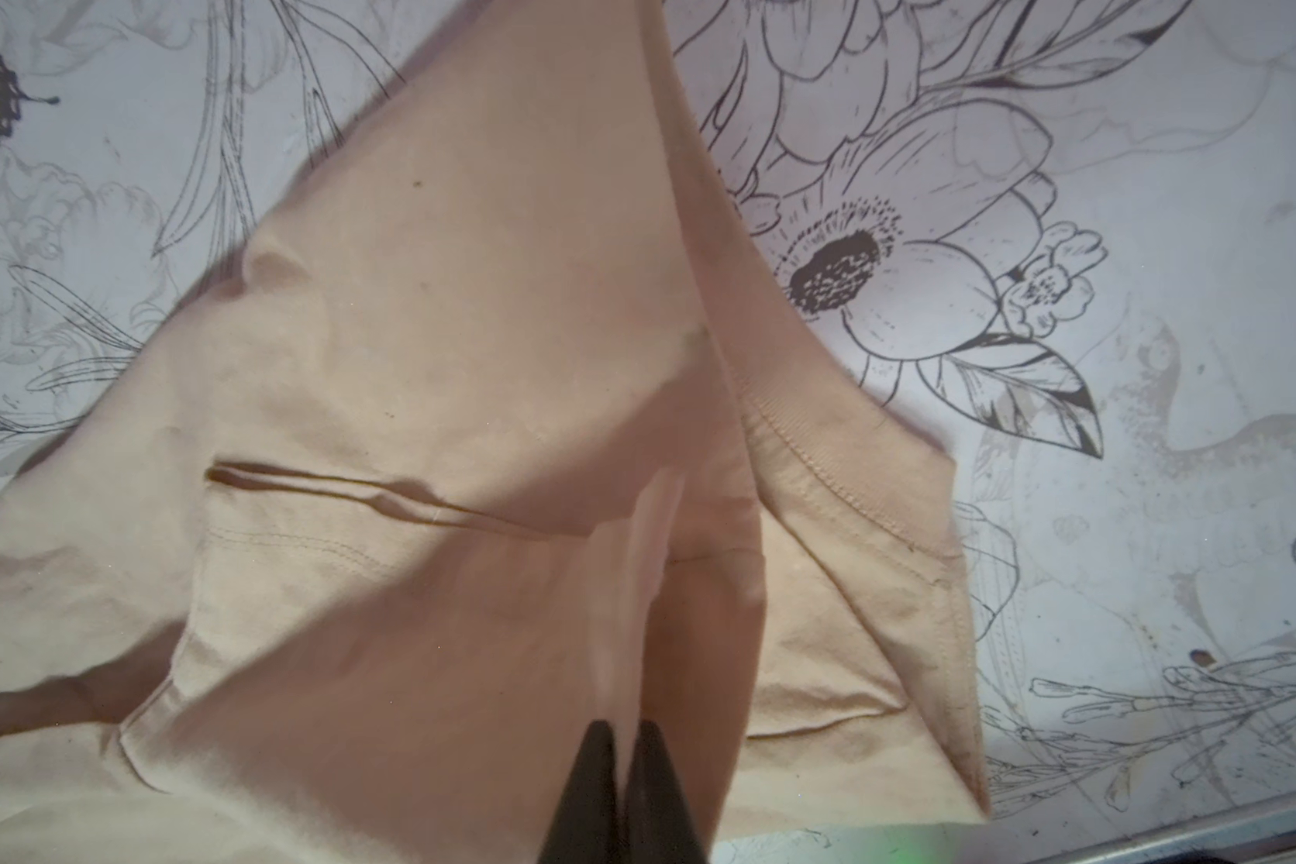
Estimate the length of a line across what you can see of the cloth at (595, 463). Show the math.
Physical size ≈ 30.6 cm
Edge pixels: (38, 463), (951, 463)
Size in pixels = 951 − 38 = 913 px
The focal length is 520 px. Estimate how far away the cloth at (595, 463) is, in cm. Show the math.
Distance from the camera = focal length × physical size / size in pixels = 520 × 30.6 / 913 = 17.4 cm
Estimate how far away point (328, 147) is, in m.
0.150
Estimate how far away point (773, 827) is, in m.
0.184
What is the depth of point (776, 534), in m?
0.157
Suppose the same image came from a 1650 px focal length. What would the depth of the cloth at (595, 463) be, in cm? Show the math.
Distance from the camera = focal length × physical size / size in pixels = 1650 × 30.6 / 913 = 55.3 cm
